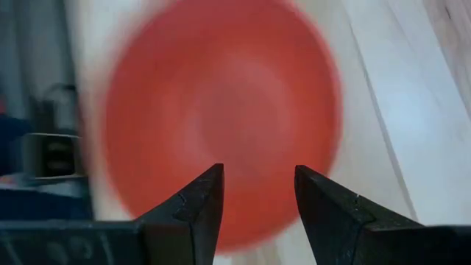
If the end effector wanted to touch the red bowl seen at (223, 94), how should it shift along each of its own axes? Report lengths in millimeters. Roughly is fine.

left 23 millimetres; up 19 millimetres; forward 91 millimetres

